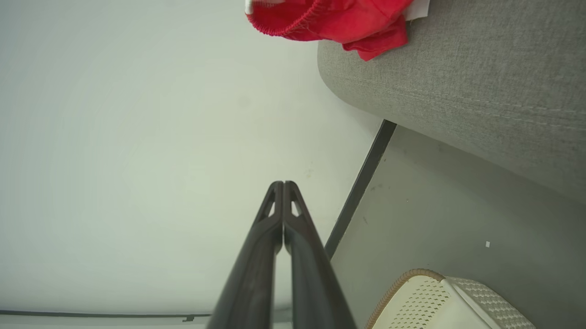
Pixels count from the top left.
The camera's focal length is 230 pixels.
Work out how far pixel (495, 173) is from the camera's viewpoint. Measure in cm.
40.8 centimetres.

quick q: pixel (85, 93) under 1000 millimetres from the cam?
yes

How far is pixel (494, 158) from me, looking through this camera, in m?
0.185 metres.

